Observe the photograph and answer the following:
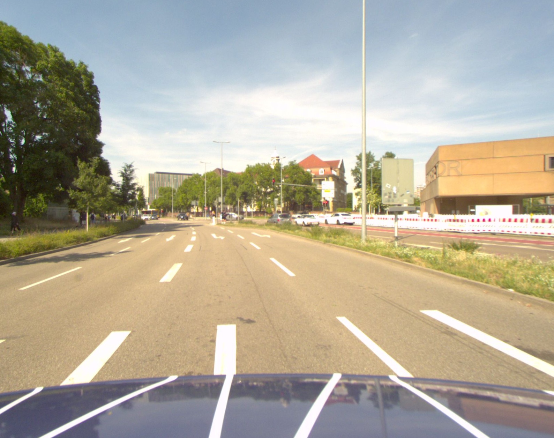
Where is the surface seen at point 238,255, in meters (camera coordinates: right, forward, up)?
(-1.63, 12.19, -1.42)

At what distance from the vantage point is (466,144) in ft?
104

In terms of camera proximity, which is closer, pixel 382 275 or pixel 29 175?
pixel 382 275

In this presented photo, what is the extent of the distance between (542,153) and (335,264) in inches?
1139

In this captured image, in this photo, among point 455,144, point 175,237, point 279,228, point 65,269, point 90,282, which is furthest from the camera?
point 455,144

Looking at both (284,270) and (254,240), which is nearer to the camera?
(284,270)

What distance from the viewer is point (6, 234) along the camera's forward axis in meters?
19.0

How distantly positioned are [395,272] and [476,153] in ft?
90.8

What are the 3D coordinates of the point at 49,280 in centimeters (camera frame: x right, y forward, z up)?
(-614, 768, -165)

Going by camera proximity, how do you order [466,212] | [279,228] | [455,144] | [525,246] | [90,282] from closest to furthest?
[90,282] < [525,246] < [279,228] < [455,144] < [466,212]

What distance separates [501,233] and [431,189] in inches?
736

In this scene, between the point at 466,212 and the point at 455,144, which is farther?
the point at 466,212

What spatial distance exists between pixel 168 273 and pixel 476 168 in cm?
3113

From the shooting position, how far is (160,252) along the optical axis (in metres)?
13.4

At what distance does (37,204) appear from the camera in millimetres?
54972

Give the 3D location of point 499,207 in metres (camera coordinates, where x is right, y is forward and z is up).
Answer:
(19.20, 31.63, 0.99)

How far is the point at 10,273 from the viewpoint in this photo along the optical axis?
870 centimetres

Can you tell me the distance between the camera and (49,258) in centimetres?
1175

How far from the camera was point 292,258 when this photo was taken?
36.9ft

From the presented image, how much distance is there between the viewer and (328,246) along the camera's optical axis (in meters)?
14.2

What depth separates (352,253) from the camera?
11812 millimetres

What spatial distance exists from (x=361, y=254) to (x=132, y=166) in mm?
26805

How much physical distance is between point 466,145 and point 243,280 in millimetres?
30659
